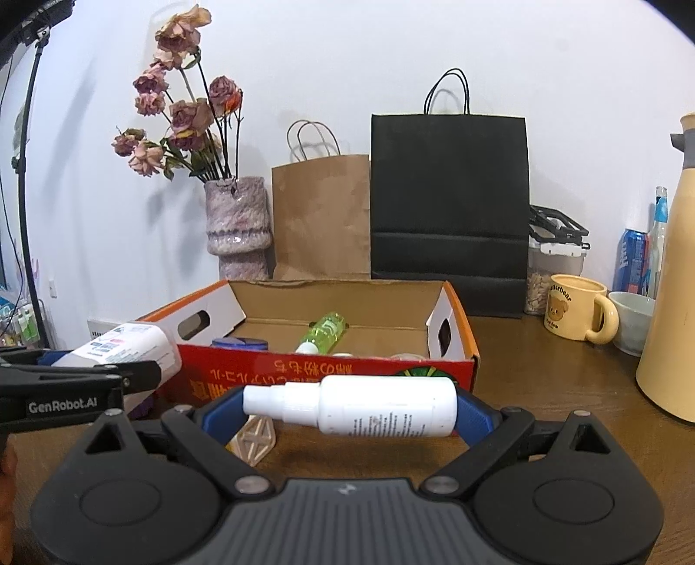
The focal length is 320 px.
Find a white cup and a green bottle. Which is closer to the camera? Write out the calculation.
White cup: at (626, 342), depth ≈ 32.4 cm
Green bottle: at (329, 328), depth ≈ 38.9 cm
Depths: 32.4 < 38.9
Closer to the camera: white cup
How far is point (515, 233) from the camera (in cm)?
44.3
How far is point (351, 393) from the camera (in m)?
0.127
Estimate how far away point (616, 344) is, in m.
0.346
